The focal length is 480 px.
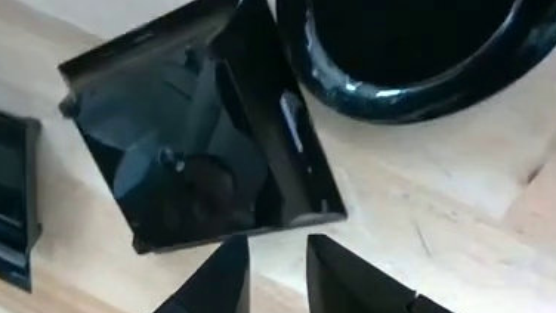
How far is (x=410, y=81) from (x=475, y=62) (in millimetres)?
12

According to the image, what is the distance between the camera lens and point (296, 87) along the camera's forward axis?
110mm

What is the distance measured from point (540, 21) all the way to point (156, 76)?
7.4 centimetres

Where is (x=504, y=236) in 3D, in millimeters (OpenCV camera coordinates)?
(51, 18, 112)

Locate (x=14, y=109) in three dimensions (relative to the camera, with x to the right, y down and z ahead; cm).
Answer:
(-7.9, -1.4, 13.9)

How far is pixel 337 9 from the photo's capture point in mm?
96

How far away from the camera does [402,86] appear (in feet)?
0.325

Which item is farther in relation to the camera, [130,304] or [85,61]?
[130,304]

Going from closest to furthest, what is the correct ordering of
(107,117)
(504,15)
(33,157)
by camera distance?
1. (504,15)
2. (107,117)
3. (33,157)

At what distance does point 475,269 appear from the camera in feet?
0.386

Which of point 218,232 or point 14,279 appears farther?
point 14,279

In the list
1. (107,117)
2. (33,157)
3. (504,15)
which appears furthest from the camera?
(33,157)

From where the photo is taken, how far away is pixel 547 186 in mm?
105

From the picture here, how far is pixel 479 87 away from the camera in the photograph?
9.2 centimetres

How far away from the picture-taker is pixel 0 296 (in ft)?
0.587

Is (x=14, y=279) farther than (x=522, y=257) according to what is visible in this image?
Yes

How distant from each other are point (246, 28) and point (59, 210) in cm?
9.1

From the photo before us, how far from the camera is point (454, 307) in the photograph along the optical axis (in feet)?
0.405

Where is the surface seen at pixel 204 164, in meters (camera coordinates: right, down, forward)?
(-0.017, 0.002, 0.108)

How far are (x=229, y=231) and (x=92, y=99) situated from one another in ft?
0.148

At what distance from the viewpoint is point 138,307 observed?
15.8 centimetres

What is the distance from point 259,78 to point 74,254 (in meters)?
0.097

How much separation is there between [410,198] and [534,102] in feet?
0.107
